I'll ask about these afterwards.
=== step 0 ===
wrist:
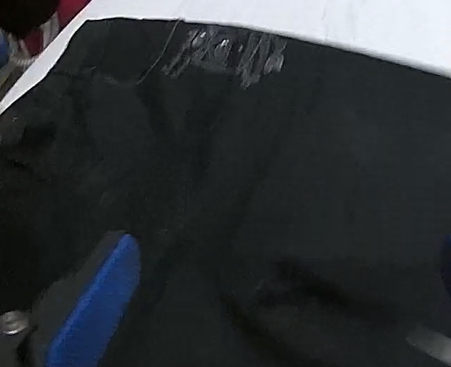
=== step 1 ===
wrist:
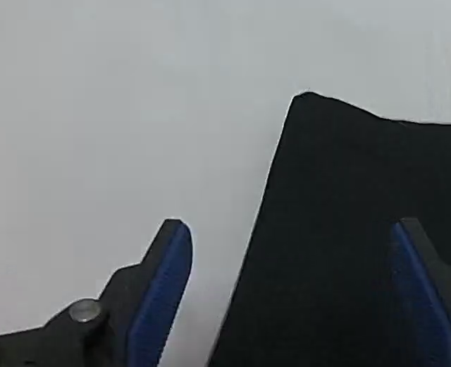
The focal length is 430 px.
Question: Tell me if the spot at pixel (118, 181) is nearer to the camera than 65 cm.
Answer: Yes.

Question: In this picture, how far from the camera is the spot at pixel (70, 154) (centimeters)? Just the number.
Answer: 28.4

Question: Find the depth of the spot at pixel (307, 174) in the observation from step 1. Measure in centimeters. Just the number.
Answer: 23.3

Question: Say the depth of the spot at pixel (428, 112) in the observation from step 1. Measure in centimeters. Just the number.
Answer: 25.5

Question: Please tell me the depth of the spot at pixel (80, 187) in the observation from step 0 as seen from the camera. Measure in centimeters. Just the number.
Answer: 33.1

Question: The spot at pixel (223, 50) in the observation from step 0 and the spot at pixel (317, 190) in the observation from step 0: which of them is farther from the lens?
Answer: spot at pixel (223, 50) in the observation from step 0

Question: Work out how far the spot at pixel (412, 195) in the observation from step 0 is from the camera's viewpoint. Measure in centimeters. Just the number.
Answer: 28.9

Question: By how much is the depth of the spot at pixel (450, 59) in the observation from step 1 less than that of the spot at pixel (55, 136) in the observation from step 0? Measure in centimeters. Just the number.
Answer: 9.2

